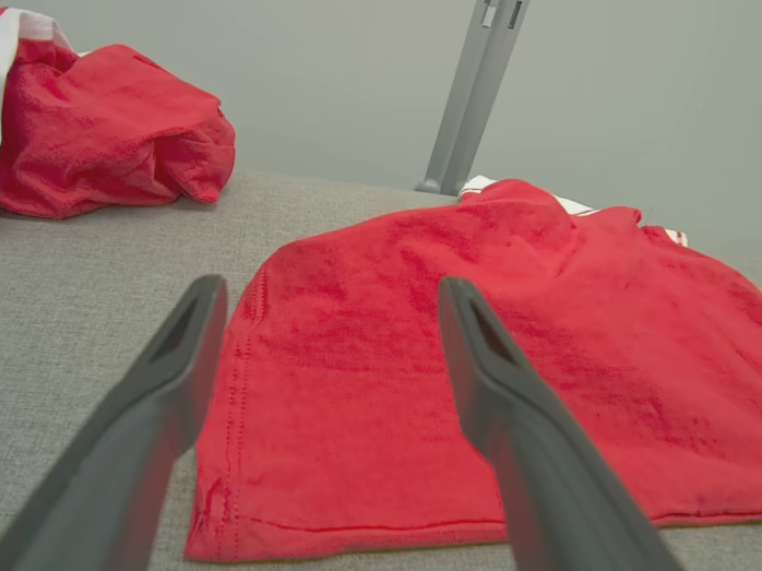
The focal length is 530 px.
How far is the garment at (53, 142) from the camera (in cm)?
31.6
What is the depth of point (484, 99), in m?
0.766
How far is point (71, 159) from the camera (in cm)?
29.7
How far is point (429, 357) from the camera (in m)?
0.253
